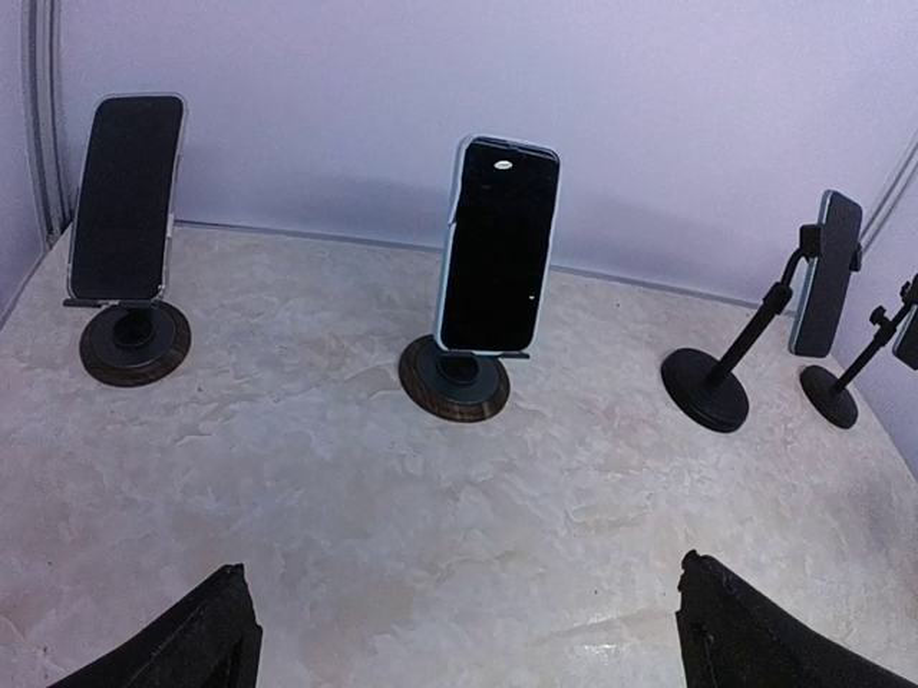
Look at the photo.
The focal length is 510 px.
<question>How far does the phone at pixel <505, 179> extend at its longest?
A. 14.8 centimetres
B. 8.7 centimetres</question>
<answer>A</answer>
